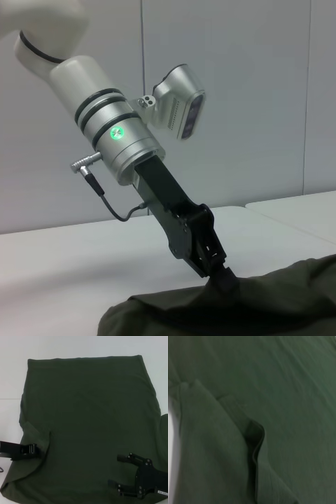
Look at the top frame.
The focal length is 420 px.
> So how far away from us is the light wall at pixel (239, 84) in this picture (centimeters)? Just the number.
90.2
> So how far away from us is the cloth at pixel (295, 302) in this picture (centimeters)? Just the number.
45.0
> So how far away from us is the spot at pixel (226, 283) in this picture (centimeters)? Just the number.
42.9
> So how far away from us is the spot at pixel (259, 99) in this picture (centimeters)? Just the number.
92.6
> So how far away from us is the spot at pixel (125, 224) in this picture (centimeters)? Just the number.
80.5
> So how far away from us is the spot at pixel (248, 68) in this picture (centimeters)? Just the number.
90.3
